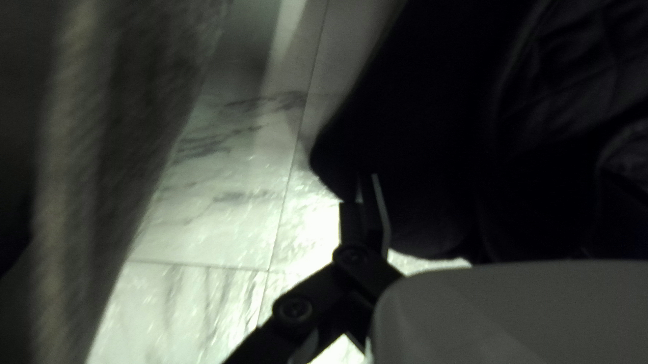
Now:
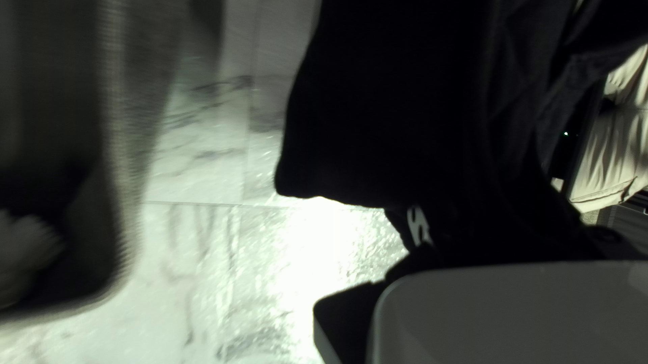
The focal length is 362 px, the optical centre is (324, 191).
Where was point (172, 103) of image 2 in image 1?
[193, 121]
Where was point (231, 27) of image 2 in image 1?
[287, 23]
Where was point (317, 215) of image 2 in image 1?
hidden
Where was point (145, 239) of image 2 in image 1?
[127, 313]
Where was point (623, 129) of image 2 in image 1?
out of view
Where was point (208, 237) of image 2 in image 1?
[219, 313]
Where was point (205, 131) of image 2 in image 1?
[233, 164]
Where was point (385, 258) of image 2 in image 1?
hidden
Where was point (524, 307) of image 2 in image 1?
on the gripper
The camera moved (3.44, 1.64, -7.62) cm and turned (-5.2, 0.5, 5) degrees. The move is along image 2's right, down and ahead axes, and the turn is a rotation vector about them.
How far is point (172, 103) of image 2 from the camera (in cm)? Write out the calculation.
Match in image 1: (193, 121)
Lens distortion: small
Without the rotation = (193, 121) rotated by (5.2, -0.5, -5) degrees = (179, 98)
Parallax in x = 179 - 172 = 7 px, too small to triangulate
Estimated depth: about 23.4 cm
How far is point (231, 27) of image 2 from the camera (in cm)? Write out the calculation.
Match in image 1: (287, 23)
Lens distortion: small
Without the rotation = (287, 23) rotated by (5.2, -0.5, -5) degrees = (265, -15)
Parallax in y = -15 - 27 = -42 px
Pixels from centre = -15 - 191 = -206 px
Depth = (focal length * move down - pixels from centre * move ahead) / parallax = (362 * 1.64 - (-206) * (-7.62)) / (-42) = (593.68 - 1569.72) / (-42) = -976.04 / (-42) = 23.2 cm
